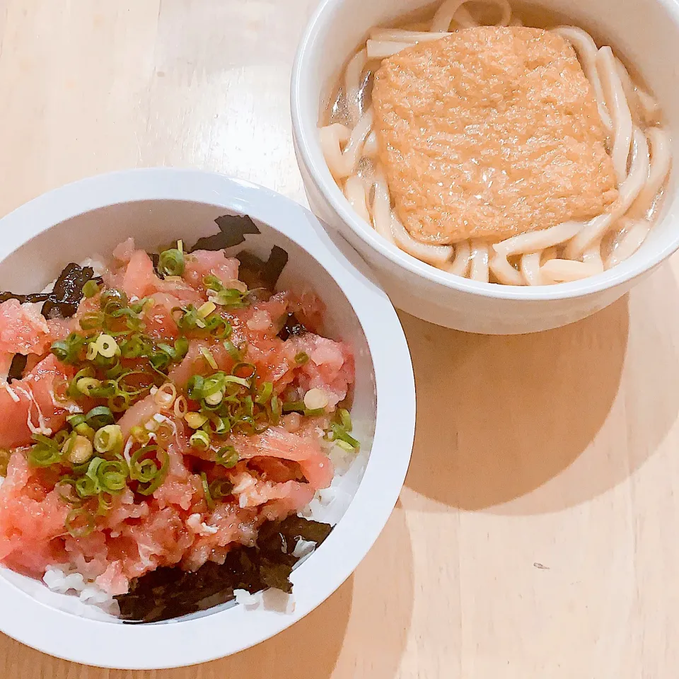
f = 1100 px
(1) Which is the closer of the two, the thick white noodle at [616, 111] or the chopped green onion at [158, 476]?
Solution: the chopped green onion
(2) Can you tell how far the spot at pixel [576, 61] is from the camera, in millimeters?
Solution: about 403 mm
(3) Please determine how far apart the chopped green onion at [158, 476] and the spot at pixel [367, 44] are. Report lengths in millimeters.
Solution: about 178 mm
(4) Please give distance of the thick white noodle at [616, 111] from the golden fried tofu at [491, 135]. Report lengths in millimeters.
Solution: about 51 mm
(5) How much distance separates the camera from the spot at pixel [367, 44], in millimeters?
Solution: about 406 mm
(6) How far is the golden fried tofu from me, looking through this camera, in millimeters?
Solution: about 390 mm
